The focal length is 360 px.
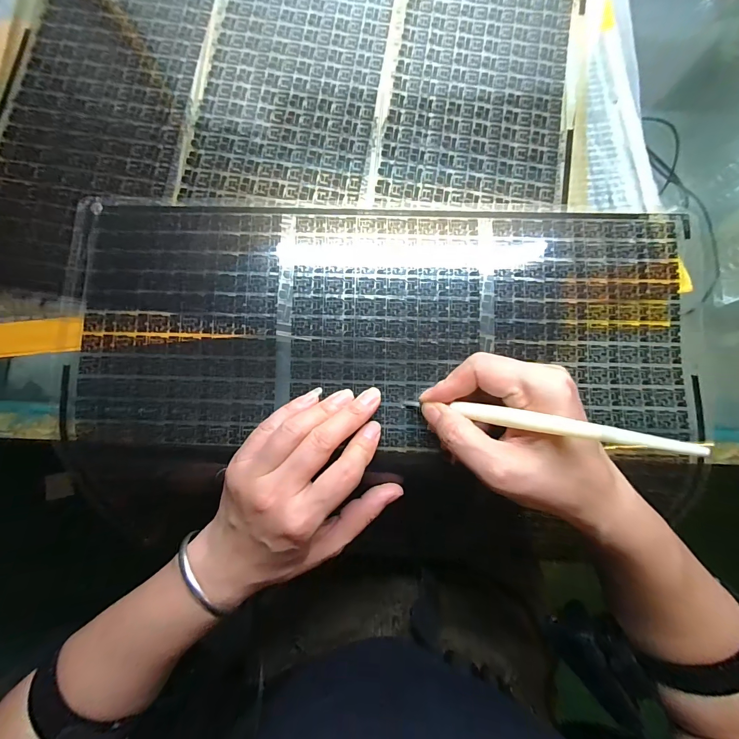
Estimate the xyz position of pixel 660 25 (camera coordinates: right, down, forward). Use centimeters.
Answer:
(43.8, -51.8, 54.1)

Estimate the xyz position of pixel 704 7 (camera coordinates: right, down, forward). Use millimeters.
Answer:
(469, -506, 503)

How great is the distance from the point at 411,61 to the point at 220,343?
0.263m

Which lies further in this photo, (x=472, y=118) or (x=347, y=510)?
(x=472, y=118)

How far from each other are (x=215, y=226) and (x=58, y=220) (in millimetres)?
114

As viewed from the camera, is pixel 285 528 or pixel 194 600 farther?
pixel 194 600

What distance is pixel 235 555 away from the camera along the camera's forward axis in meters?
0.225

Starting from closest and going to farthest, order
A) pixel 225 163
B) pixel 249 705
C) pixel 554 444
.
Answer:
pixel 554 444, pixel 225 163, pixel 249 705

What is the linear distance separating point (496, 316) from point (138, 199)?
0.273 meters

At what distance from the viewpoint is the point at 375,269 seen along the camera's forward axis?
0.254 meters

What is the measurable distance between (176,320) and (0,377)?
1.129ft

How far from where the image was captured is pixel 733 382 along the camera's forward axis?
0.466 metres

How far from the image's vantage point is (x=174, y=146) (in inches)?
10.53

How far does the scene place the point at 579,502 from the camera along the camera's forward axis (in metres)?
0.188

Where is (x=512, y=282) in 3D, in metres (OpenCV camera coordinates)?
(0.101, -0.061, 0.254)

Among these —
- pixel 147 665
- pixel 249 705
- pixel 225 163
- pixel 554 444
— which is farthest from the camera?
pixel 249 705

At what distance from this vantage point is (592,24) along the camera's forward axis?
0.290 metres

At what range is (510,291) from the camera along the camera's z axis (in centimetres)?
25.3

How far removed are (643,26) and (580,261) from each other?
24.46 inches

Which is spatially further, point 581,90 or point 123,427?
point 581,90

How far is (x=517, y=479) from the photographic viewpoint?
0.185 meters

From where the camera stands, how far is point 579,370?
9.85 inches

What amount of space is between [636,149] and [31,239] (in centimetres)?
45.2
